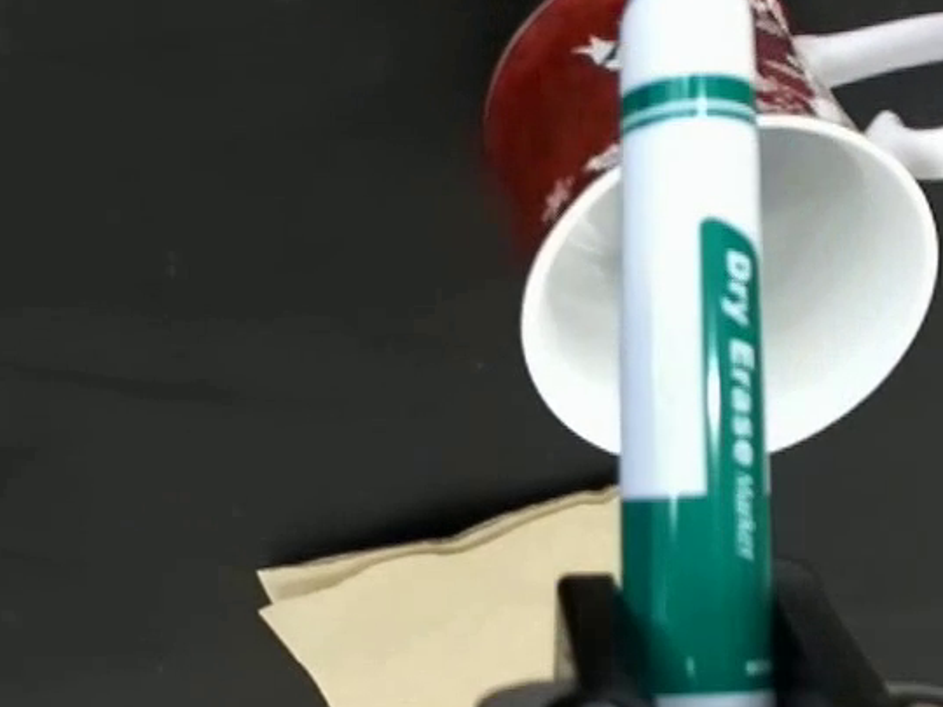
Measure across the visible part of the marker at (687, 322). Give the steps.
Real size ~ 1.6 cm
Edge pixels: (623, 324), (759, 321)
Apparent size = sqrt((759 - 623)**2 + (324 - 321)**2) = 136 px
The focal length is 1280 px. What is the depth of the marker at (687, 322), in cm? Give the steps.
Distance = focal length * real size / apparent size = 1280 * 1.6 / 136 = 15.1 cm
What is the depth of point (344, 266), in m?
0.37
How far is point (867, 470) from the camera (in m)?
0.45
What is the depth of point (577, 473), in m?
0.44
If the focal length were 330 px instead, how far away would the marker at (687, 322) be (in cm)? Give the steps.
Distance = focal length * real size / apparent size = 330 * 1.6 / 136 = 3.9 cm
